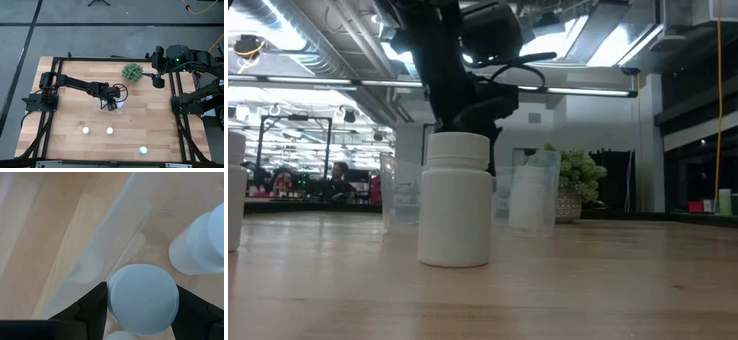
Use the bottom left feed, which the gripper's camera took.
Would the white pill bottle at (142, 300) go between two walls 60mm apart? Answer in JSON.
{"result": true}
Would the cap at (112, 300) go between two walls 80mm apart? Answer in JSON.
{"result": true}
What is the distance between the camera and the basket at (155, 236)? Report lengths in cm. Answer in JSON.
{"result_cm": 15.8}
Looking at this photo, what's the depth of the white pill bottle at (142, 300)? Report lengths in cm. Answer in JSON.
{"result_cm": 8.2}
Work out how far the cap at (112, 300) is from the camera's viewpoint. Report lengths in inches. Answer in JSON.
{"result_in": 3.3}
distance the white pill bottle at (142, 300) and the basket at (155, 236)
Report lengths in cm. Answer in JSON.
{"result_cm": 9.2}
